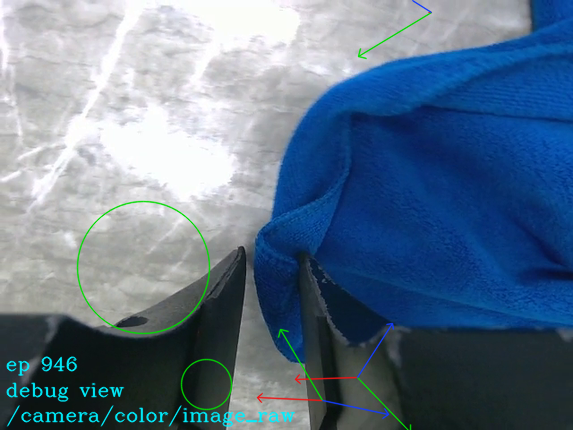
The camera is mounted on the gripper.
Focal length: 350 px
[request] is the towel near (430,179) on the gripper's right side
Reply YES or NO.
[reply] YES
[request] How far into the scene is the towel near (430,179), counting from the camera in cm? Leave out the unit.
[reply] 13.7
